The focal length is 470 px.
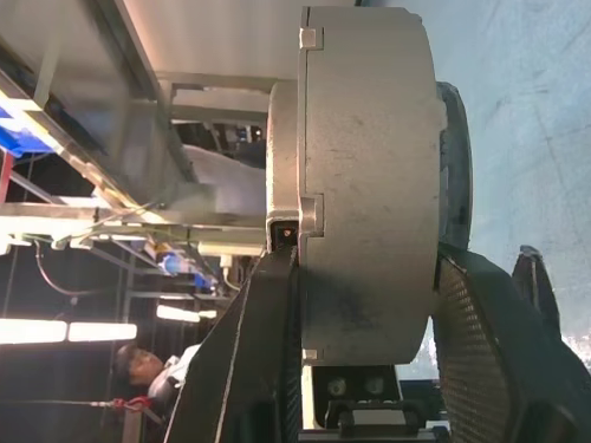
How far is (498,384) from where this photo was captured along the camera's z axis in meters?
0.064

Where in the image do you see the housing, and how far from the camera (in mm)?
[369, 183], 85 mm

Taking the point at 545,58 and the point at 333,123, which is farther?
the point at 545,58

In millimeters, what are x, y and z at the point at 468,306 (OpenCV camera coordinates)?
(27, 13, 73)

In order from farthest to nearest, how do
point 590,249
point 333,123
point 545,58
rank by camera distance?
point 545,58, point 590,249, point 333,123

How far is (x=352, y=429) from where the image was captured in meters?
0.155

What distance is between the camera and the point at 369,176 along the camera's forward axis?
0.085m

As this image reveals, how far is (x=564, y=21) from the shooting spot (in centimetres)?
20.6

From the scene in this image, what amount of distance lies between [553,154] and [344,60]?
16.1cm

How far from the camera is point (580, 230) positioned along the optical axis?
0.189 meters

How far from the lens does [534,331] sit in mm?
66

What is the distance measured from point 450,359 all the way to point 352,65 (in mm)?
58

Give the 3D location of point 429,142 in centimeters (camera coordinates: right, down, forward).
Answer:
(2.5, -1.5, 8.5)

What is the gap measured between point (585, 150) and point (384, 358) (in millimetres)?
148

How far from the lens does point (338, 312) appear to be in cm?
9.2

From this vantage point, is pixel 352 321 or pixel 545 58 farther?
pixel 545 58

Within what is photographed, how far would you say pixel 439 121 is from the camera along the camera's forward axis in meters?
0.086

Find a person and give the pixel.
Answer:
(144, 365)

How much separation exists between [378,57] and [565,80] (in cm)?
15.6
